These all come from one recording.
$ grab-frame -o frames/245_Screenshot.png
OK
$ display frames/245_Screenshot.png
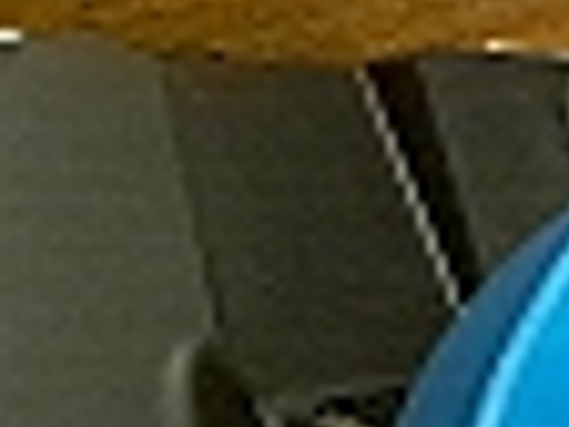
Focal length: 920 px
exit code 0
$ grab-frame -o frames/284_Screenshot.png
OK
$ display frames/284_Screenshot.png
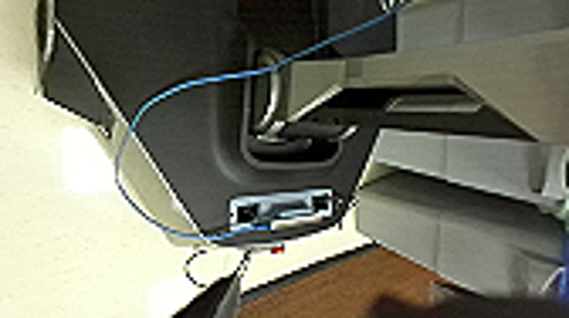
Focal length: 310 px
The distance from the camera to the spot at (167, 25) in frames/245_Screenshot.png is 29.0 inches.
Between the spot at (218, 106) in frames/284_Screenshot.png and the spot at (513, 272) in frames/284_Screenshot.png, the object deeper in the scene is the spot at (513, 272) in frames/284_Screenshot.png.
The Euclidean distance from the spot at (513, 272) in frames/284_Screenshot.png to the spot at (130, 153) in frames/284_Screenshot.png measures 37.8 inches.
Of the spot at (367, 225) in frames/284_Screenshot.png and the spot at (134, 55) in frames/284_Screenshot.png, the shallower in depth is the spot at (134, 55) in frames/284_Screenshot.png.
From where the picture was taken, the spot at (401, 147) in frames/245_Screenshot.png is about 26.0 inches away.
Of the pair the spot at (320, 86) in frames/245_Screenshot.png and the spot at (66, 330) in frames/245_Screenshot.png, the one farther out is the spot at (320, 86) in frames/245_Screenshot.png.
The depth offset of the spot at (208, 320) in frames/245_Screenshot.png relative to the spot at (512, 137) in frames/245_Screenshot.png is -6.8 inches.
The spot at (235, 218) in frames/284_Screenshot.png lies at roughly 18.7 inches from the camera.
